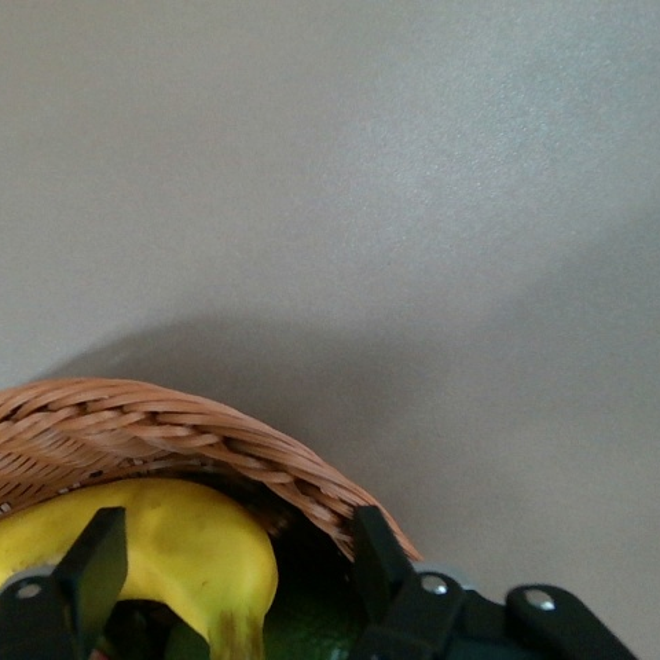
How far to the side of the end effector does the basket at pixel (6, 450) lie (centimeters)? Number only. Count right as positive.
-8.4
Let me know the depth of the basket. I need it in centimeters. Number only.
18.8
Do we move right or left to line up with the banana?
left
